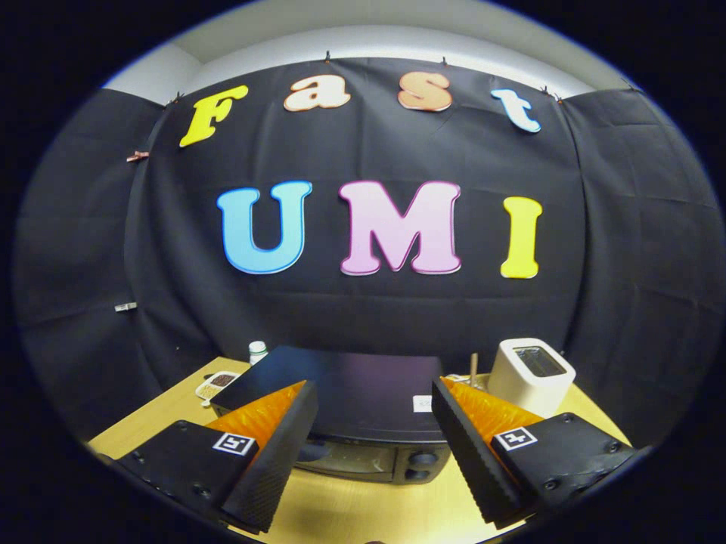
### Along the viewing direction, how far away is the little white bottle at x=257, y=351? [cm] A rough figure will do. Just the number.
49

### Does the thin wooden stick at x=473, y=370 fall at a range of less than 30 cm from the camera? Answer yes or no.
no

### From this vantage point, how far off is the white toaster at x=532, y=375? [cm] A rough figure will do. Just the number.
34

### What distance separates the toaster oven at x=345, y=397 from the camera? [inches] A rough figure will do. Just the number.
12

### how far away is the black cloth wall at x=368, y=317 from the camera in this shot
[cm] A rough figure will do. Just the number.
76

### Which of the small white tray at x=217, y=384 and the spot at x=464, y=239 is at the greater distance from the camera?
spot at x=464, y=239

